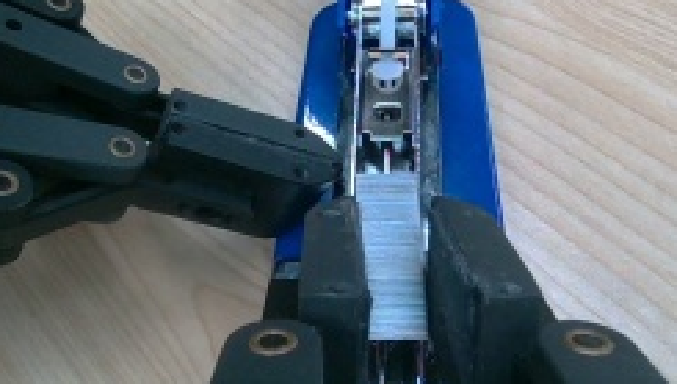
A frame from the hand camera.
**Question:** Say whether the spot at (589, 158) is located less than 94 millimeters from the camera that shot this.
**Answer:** no

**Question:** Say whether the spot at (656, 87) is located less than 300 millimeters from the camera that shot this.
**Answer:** yes

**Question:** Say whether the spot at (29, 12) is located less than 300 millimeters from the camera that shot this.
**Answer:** yes

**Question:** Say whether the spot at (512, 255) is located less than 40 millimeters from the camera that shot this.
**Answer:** no

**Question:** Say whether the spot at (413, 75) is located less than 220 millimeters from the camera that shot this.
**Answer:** yes

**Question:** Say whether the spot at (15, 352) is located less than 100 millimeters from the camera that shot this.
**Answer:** no

